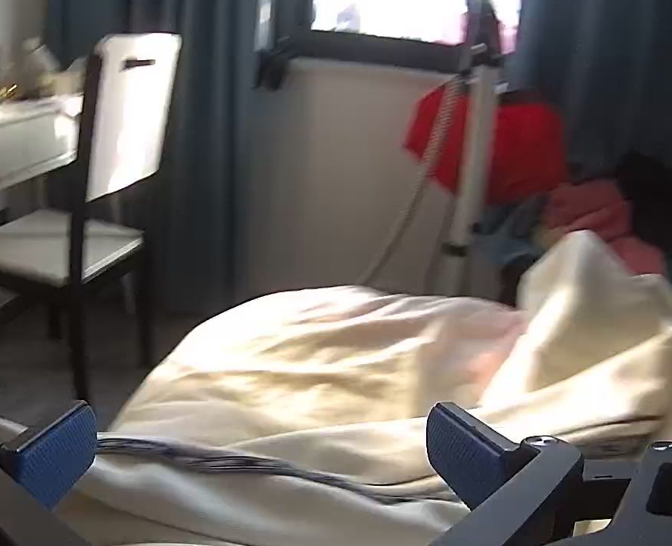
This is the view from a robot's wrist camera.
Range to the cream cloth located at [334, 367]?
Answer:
Around 545 millimeters
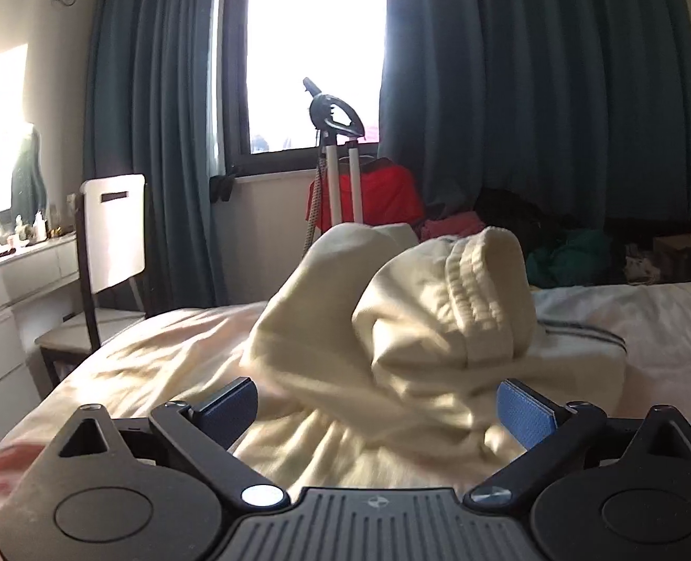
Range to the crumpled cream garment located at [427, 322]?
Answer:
Around 314 millimeters
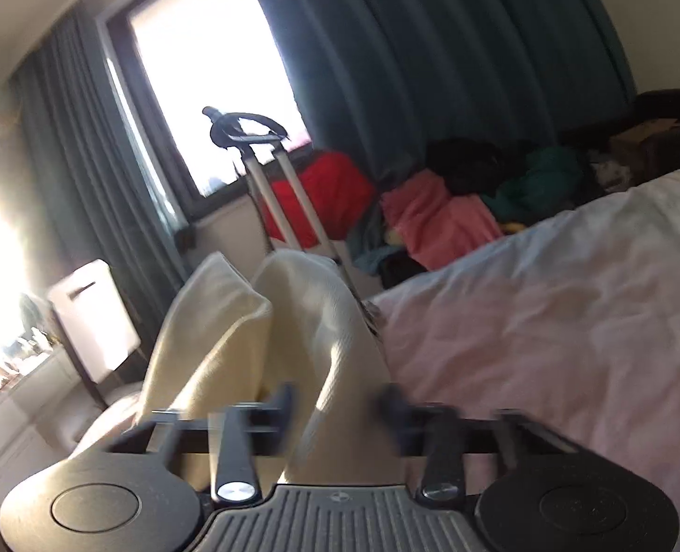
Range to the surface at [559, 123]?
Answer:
Around 1230 millimeters
